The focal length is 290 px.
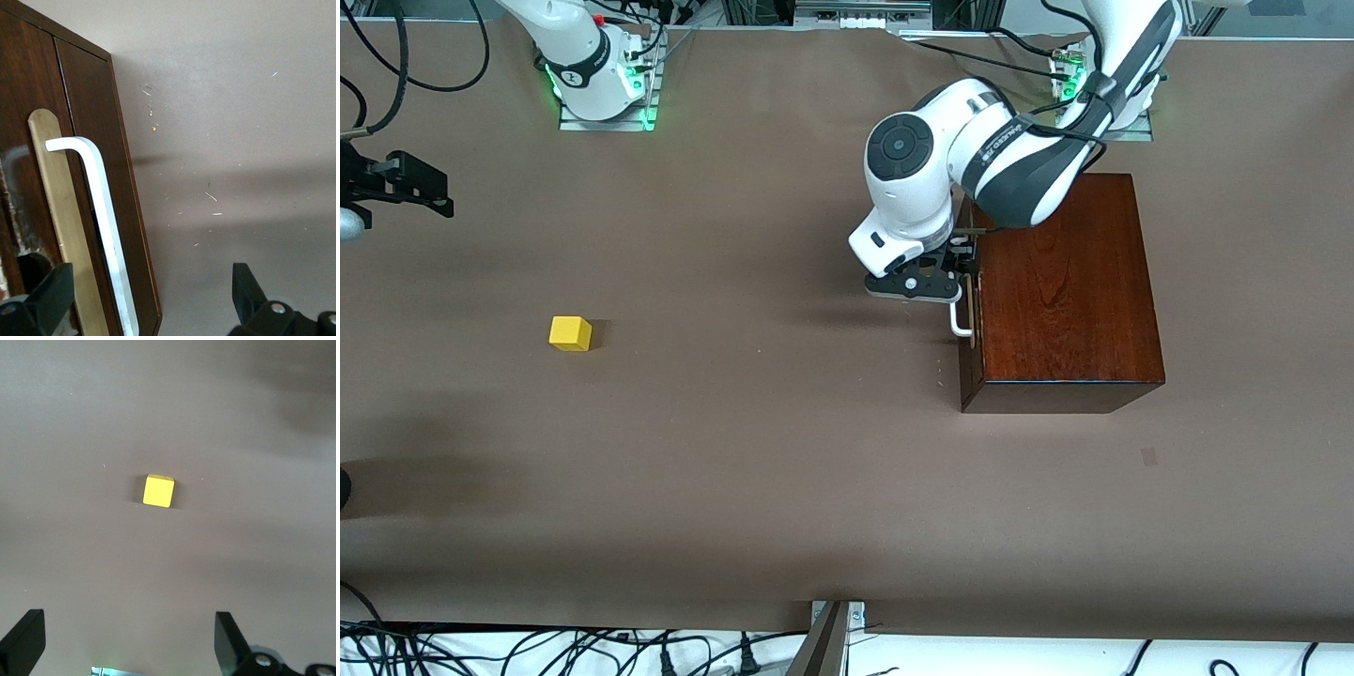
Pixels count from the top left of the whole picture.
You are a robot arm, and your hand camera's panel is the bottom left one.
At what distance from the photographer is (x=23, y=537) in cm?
59.4

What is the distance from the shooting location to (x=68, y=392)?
528 mm

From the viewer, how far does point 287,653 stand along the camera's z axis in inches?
26.38

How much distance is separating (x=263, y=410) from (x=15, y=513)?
52.6cm

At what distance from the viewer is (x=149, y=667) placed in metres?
0.68

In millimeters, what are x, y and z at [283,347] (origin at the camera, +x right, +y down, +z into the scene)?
(200, -279, 518)

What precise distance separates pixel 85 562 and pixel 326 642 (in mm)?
569

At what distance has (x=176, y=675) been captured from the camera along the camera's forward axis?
26.92 inches

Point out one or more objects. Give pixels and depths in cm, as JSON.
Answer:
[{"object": "cube", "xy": [158, 490], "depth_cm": 52.6}]

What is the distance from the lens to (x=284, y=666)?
104mm

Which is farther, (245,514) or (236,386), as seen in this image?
(245,514)

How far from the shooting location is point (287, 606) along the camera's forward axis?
0.64 meters

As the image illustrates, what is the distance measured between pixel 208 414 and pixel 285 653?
556 millimetres

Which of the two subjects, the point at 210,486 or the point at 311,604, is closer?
the point at 210,486

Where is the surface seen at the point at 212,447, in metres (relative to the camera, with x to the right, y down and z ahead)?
(0.082, -0.114, 0.557)

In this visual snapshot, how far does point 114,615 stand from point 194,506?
305mm

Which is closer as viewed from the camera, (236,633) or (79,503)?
(236,633)

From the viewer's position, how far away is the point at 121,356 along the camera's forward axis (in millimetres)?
515
